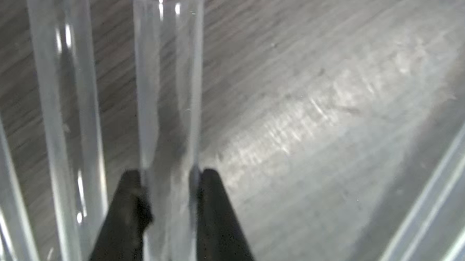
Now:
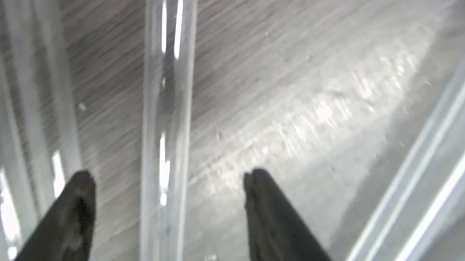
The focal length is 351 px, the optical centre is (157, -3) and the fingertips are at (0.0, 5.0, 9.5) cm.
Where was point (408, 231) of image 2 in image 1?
[431, 260]
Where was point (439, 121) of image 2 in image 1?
out of view
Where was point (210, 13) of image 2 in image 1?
[209, 21]
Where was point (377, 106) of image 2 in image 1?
[396, 124]
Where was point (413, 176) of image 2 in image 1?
[437, 201]
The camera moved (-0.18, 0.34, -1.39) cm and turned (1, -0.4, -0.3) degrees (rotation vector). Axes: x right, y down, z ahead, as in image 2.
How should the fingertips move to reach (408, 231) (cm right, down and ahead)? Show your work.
Same point in image 1: (431, 260)
Lens distortion: small
Without the rotation = (431, 260) rotated by (-1, 0.4, 0.3) degrees = (437, 273)
Disparity in y = 273 − 231 = 42 px
Pixels from centre = 273 − (-3) = 276 px
Depth = (focal length × move down − pixels from centre × move ahead) ÷ disparity = (351 × 0.34 − 276 × (-1.39)) ÷ 42 = (119.34 − (-383.64)) ÷ 42 = 502.98 ÷ 42 = 12.0 cm
Right of the camera ≈ 8.6 cm
Down from the camera ≈ 7.5 cm
From the fingertips = (right, down, depth) − fingertips = (8.6, 7.5, 12.0) − (0.0, 5.0, 9.5) = (8.6, 2.5, 2.5) cm
Between the fingers? no
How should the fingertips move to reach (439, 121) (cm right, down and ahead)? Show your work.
Same point in image 1: out of view, so can't triangulate
Estimated depth ≈ 11.6 cm
Right of the camera ≈ 9.3 cm
Down from the camera ≈ 3.8 cm
From the fingertips = (right, down, depth) − fingertips = (9.3, 3.8, 11.6) − (0.0, 5.0, 9.5) = (9.3, -1.2, 2.1) cm
Between the fingers? no
